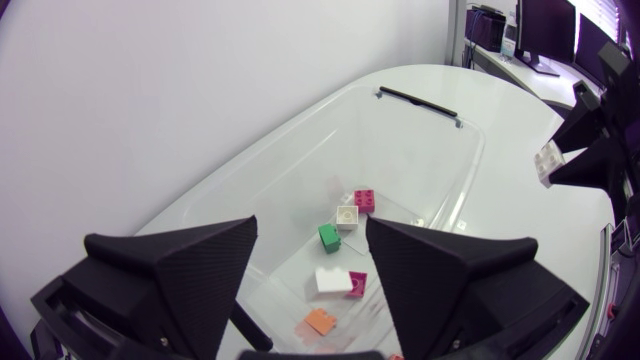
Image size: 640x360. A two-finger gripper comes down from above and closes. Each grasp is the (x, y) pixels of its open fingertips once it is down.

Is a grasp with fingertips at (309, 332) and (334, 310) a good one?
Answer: Yes

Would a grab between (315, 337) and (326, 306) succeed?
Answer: Yes

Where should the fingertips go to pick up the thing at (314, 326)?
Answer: [[306, 309], [339, 334]]

